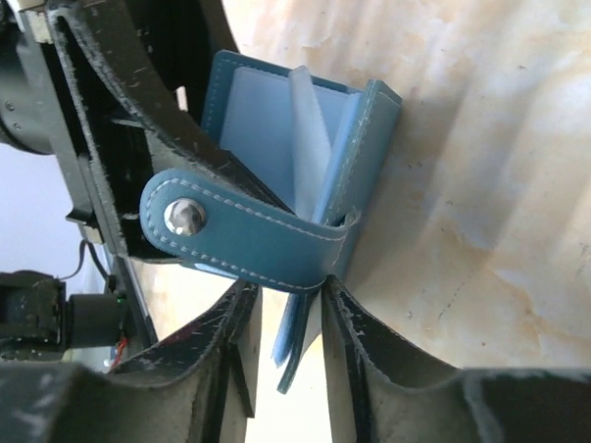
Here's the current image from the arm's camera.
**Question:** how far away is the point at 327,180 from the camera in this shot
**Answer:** 13.9 centimetres

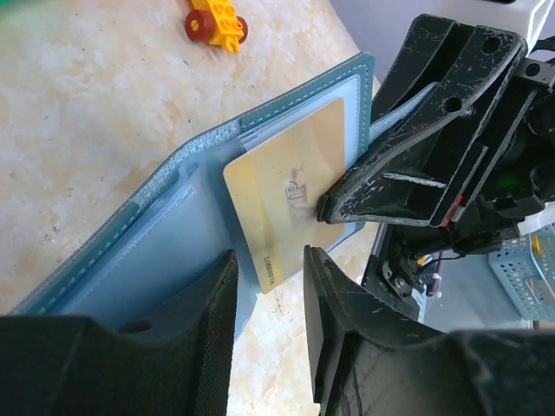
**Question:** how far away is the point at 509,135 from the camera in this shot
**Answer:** 19.7 centimetres

